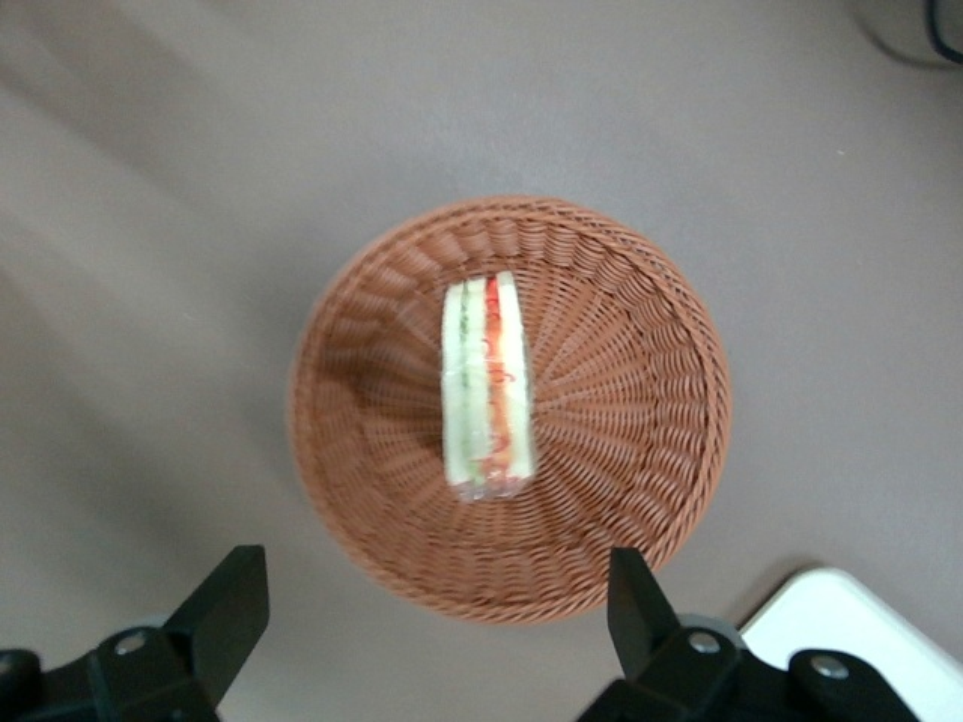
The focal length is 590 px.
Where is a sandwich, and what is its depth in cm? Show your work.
Position in the image: (488, 385)
Opposite edges: (440, 388), (529, 383)
Apparent span = √((529 − 440)² + (388 − 383)²) = 89 px
Physical span ≈ 5.3 cm
Depth = focal length × physical span / apparent span = 590 × 5.3 / 89 = 35.1 cm
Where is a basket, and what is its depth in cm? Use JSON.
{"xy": [632, 391], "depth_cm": 42.5}
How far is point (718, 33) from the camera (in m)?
0.401
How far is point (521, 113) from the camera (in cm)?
41.0
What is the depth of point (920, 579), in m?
0.465
